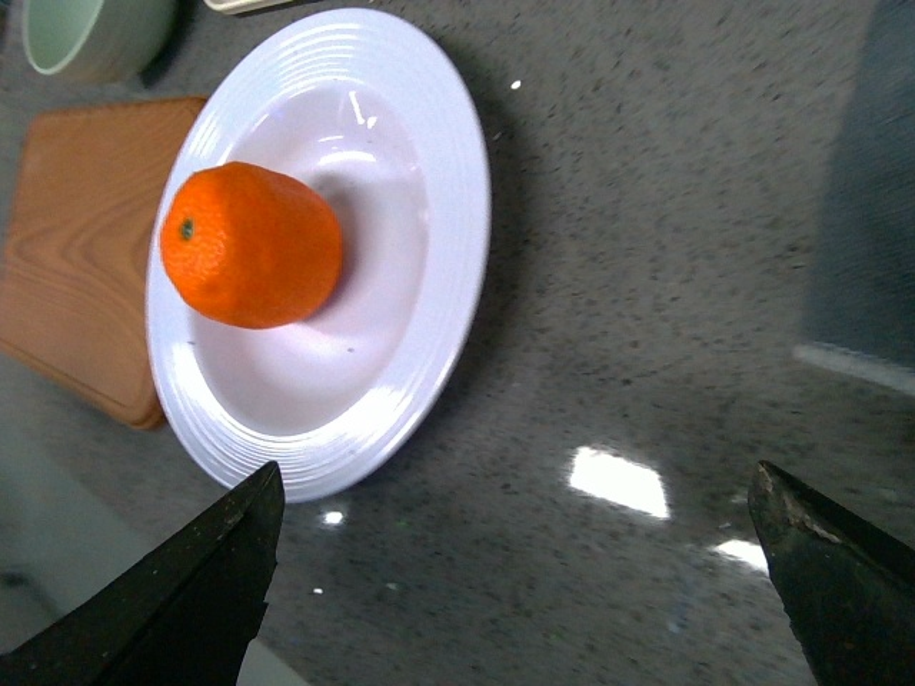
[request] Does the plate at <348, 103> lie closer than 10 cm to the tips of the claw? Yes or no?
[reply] No.
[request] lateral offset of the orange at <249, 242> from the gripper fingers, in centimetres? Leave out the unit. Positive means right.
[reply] -9.0
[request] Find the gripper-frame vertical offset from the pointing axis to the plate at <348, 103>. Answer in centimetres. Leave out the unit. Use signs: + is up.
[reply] 3.7
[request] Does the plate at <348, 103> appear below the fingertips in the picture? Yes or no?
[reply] No.
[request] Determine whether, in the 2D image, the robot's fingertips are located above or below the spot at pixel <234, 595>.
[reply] Above.
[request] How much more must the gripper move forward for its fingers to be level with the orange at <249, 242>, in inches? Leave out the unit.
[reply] 5.5
